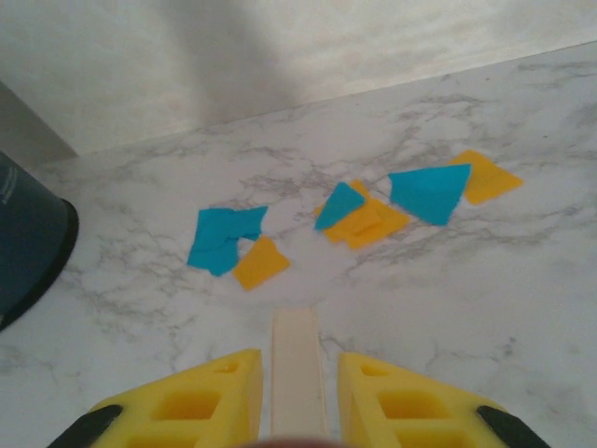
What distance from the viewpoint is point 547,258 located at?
0.961 feet

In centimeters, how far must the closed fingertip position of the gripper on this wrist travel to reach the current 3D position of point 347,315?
22.7

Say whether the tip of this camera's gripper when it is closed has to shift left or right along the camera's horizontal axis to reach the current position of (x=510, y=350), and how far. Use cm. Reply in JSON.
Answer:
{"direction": "right", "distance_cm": 15.2}

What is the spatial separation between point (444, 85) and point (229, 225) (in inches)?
12.37

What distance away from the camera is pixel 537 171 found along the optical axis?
34.3 centimetres

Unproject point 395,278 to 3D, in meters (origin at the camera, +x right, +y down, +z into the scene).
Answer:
(0.085, 0.045, 0.321)

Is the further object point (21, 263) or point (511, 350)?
point (21, 263)

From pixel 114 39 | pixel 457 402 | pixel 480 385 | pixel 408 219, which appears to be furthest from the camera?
pixel 114 39

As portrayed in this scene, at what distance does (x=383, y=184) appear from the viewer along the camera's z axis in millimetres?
387

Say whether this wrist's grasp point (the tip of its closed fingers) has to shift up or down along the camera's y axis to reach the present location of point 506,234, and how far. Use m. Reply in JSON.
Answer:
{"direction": "up", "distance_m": 0.029}

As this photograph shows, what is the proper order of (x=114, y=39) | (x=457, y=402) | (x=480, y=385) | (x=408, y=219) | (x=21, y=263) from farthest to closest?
(x=114, y=39) → (x=21, y=263) → (x=408, y=219) → (x=480, y=385) → (x=457, y=402)

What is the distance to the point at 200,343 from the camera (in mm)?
337

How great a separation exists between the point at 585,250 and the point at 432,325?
13.5cm

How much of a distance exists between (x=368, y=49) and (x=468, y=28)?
114 millimetres

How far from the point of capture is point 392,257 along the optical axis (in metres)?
0.33

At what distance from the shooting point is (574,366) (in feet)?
0.81

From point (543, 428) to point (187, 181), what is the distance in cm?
43.8

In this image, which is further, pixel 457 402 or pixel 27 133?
pixel 27 133

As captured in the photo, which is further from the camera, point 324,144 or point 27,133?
point 27,133

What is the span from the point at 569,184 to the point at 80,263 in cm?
53.2

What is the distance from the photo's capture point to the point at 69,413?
0.33 meters

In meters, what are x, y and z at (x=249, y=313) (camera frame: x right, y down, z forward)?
(-0.045, 0.080, 0.342)

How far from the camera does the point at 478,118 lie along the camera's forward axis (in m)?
0.40

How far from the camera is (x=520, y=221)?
319 mm

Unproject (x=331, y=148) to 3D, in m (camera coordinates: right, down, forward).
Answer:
(0.040, -0.094, 0.442)

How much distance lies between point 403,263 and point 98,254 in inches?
14.24

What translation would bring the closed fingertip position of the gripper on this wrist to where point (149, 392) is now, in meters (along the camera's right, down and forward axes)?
(-0.028, -0.005, -0.025)
